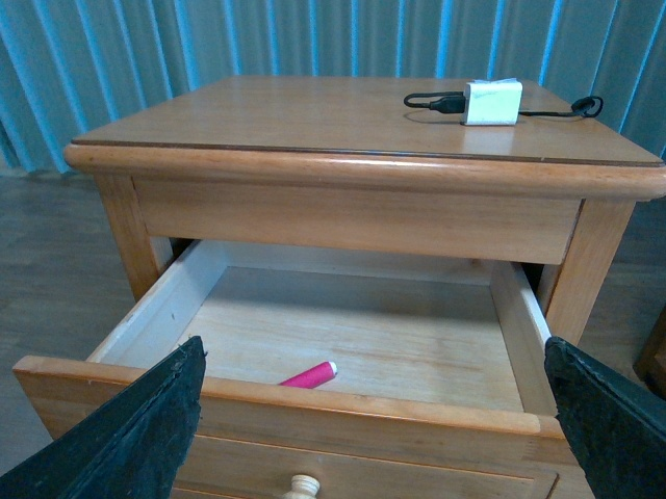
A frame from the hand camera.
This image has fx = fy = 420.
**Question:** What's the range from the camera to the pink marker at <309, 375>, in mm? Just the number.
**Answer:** 365

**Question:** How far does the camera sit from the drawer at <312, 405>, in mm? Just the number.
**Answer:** 226

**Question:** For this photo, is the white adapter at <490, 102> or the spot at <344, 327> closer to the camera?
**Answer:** white adapter at <490, 102>

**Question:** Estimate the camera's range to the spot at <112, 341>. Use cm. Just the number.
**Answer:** 31.3

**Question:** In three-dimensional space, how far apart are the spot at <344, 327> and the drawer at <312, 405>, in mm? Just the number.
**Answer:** 208

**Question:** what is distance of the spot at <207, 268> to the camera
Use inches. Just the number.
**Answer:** 18.4

